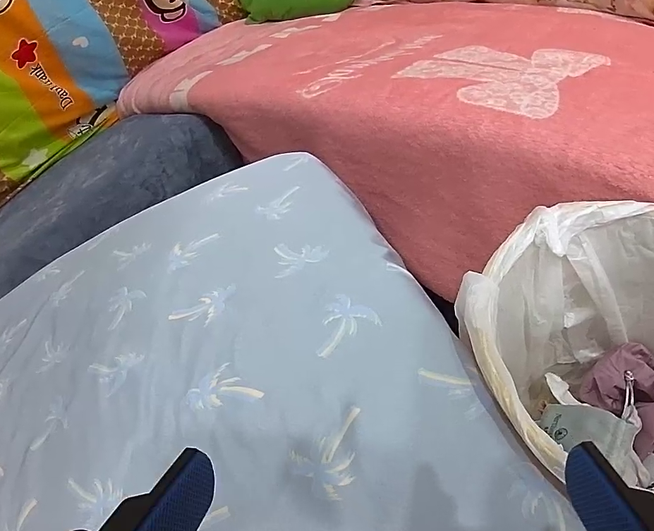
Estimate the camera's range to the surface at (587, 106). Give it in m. Estimated at 0.365 metres.
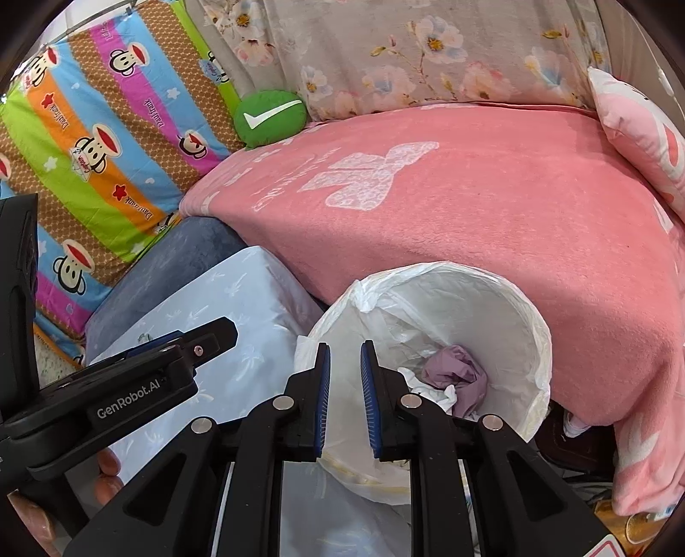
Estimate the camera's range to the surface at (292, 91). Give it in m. Estimated at 0.992 metres.
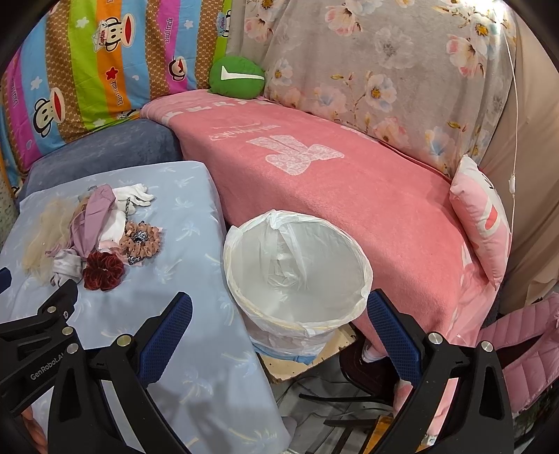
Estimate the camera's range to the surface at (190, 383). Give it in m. Estimated at 0.195 metres.
